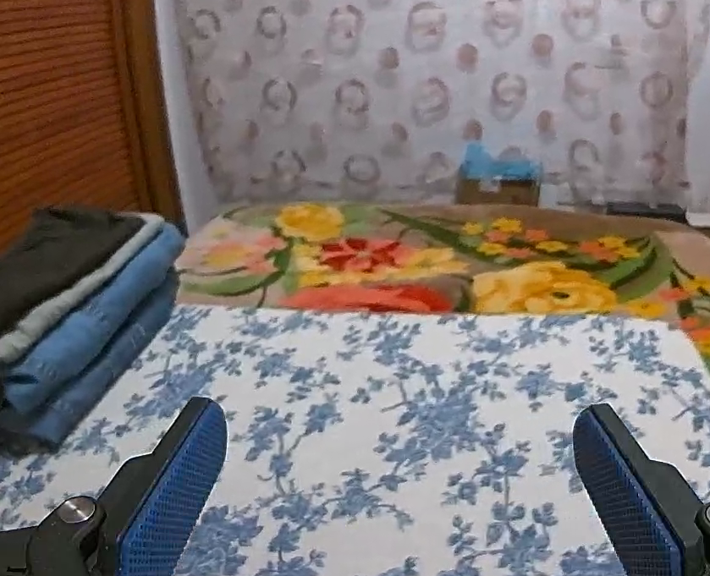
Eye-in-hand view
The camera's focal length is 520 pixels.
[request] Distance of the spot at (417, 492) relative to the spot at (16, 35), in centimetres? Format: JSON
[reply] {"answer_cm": 113.7}
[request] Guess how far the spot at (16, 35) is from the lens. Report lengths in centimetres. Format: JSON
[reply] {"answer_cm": 84.0}
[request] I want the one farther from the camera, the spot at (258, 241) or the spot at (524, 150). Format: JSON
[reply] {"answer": "spot at (524, 150)"}
